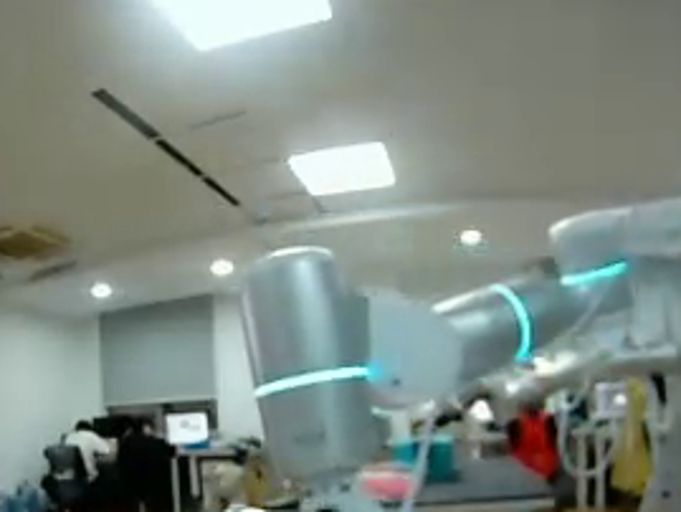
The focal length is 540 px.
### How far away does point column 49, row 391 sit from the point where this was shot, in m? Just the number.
4.926

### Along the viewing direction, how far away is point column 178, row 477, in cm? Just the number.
478.1

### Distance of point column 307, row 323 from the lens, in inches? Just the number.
17.1

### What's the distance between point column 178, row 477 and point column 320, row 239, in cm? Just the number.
270.5

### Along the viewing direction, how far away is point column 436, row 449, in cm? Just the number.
197.2

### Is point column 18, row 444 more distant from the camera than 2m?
yes

